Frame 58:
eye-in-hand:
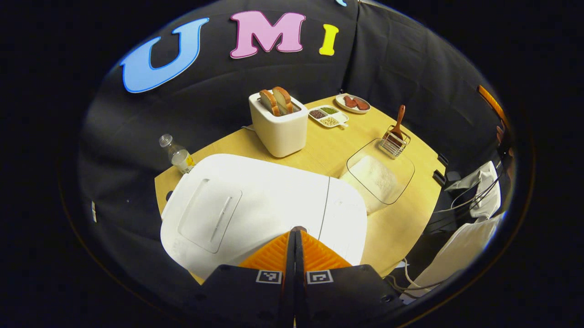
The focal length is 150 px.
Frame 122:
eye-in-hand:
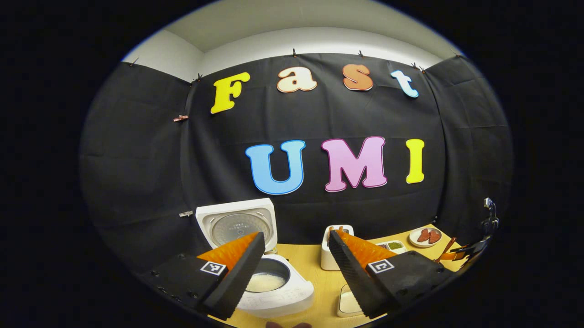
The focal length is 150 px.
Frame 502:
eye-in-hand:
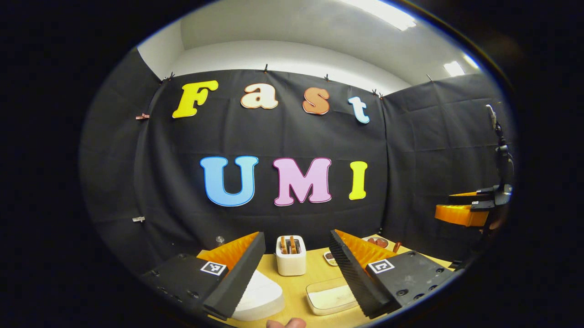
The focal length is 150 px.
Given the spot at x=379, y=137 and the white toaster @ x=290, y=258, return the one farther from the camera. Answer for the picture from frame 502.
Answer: The spot at x=379, y=137
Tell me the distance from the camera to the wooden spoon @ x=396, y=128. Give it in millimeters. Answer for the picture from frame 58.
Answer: About 442 millimeters
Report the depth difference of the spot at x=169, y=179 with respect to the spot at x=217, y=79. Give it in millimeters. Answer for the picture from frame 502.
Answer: About -128 millimeters
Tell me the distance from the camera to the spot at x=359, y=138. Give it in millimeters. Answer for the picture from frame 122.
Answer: About 702 millimeters
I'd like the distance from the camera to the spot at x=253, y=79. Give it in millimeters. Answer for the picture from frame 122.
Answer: About 785 millimeters
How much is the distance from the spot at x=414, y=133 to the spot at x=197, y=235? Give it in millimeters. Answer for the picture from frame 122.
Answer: About 1651 millimeters
